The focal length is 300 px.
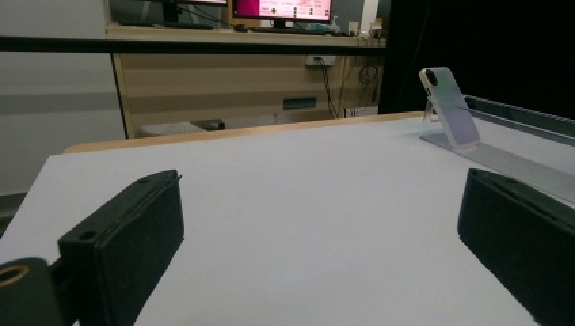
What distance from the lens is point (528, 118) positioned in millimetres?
435

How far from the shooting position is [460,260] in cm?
24.4

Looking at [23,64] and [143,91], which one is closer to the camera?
[23,64]

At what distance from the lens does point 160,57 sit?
4.245 feet

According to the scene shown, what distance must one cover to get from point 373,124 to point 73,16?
116.5cm

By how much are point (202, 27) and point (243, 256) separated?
159.9cm

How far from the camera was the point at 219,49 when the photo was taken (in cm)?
109.0

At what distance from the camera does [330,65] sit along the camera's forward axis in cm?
166.9

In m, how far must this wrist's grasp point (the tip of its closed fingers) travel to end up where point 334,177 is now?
0.262

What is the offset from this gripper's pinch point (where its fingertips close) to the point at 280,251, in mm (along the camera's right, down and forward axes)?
(-16, 66, 129)

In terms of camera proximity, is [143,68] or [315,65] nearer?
[143,68]

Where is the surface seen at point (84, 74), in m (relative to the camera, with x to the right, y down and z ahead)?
(-0.818, -0.358, 1.176)

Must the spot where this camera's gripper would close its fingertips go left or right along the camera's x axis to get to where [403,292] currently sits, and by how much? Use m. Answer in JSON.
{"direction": "right", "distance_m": 0.073}

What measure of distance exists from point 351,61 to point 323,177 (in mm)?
1515

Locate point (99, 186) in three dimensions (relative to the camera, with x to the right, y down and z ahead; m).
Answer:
(-0.205, 0.026, 0.318)

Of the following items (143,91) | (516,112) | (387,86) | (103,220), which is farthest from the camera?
(387,86)

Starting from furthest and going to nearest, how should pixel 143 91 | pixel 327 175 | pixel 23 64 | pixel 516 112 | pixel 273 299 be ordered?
pixel 143 91 → pixel 23 64 → pixel 516 112 → pixel 327 175 → pixel 273 299

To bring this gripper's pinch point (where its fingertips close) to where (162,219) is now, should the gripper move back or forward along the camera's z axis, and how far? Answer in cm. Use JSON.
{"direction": "back", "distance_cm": 3.4}

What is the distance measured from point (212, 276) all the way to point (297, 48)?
3.753ft

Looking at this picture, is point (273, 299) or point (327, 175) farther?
point (327, 175)

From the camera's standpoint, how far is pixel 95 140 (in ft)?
4.232

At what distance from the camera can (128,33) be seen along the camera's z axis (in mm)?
1180

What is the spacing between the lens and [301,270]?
0.740ft

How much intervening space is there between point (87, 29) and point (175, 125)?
1.695 feet

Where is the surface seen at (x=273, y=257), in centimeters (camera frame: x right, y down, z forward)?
(-1.2, 7.6, 23.7)

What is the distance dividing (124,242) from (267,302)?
0.157 metres

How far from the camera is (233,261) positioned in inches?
9.09
